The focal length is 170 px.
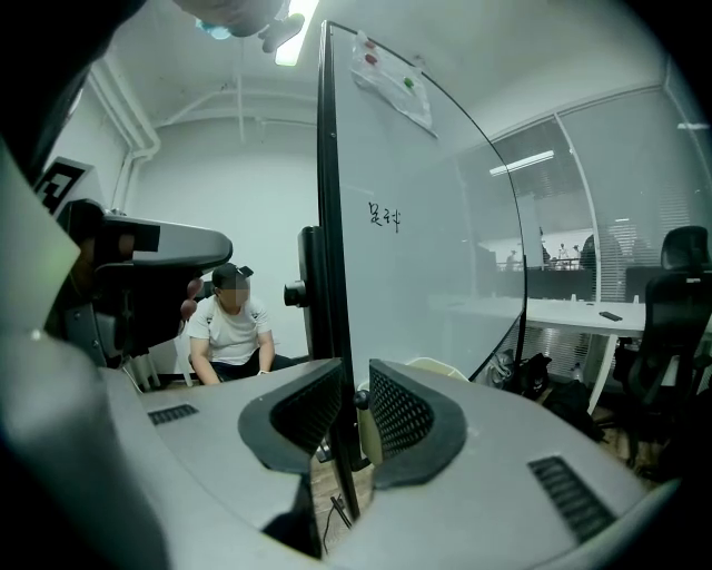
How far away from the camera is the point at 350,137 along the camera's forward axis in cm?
14.8

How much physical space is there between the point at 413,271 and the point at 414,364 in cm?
11.4

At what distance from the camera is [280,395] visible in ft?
0.200

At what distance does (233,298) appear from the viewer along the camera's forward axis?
2.697 feet

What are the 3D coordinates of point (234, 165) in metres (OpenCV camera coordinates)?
(-1.501, -1.416, 1.552)

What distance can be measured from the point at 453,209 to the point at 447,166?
9.1 centimetres

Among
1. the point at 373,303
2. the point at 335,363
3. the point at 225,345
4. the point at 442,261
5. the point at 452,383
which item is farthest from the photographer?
the point at 225,345

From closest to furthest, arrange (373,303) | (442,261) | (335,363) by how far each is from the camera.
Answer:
(335,363) → (373,303) → (442,261)

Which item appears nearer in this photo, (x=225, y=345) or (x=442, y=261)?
(x=442, y=261)

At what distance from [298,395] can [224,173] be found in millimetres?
2519

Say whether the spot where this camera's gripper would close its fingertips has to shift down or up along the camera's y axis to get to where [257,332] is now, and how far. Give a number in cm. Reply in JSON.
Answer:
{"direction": "down", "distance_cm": 29.3}

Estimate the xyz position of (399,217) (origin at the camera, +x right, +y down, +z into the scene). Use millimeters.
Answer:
(49, -71, 180)

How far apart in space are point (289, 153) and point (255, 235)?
1.229 m

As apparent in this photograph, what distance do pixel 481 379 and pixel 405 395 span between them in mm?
1384

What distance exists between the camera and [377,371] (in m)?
0.094

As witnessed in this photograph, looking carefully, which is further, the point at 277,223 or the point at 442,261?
the point at 277,223

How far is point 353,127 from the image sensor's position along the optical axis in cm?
15.0

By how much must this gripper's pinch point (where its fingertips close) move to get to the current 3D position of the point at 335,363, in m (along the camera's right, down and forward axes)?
(-0.006, 0.000, -0.006)

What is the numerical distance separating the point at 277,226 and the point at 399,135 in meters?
1.981

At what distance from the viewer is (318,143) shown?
13.7cm

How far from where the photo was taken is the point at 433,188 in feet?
0.724

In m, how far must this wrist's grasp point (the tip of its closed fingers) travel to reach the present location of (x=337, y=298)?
0.049

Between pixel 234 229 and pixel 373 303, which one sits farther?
pixel 234 229

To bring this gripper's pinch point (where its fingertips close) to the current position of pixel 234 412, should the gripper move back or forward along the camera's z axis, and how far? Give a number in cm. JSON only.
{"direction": "back", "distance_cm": 6.2}

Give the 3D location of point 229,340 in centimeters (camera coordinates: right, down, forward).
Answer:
(-76.9, 36.1, 84.9)

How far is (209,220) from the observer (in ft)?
4.865

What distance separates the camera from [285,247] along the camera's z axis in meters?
1.890
